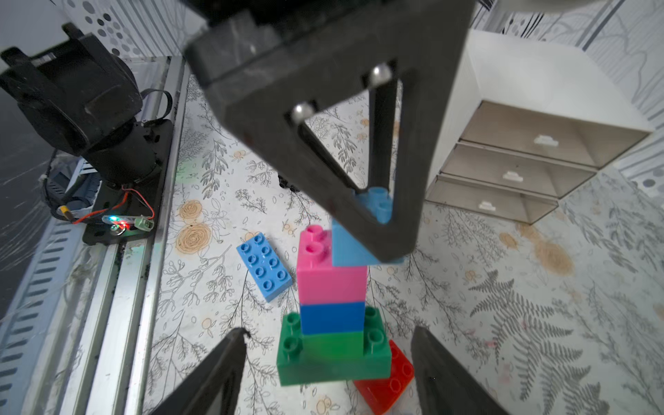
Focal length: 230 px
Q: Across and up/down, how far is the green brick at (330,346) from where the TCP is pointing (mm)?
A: Right: 0 mm, down: 28 mm
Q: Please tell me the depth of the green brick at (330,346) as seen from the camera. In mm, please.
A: 123 mm
